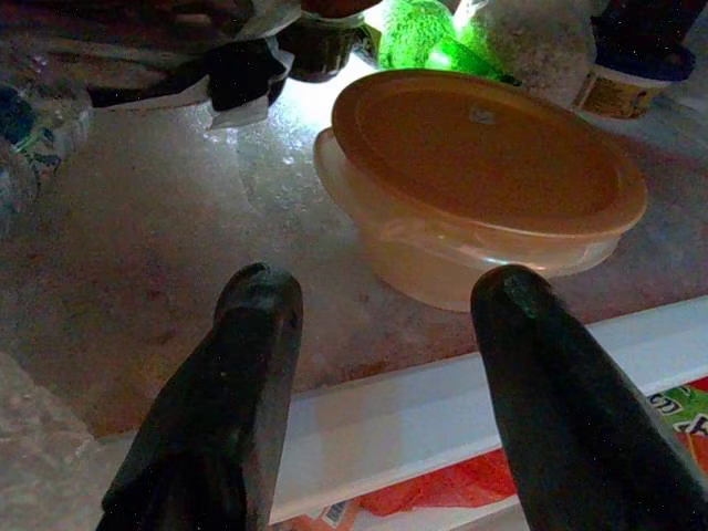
Prompt: The spot at pixel (638, 306) vs the spot at pixel (79, 291): how much deeper into the scene is the first?
a: 25.6 cm
b: 5.8 cm
c: 2.7 cm
d: 12.1 cm
Response: b

Prompt: Give me the range from the camera to the spot at pixel (507, 216).
a: 6.5 cm
b: 9.6 cm
c: 14.3 cm
d: 4.4 cm
Response: c

Prompt: Give me the range from the camera to the spot at pixel (117, 253).
a: 11.0 cm
b: 26.2 cm
c: 7.1 cm
d: 17.0 cm
Response: d

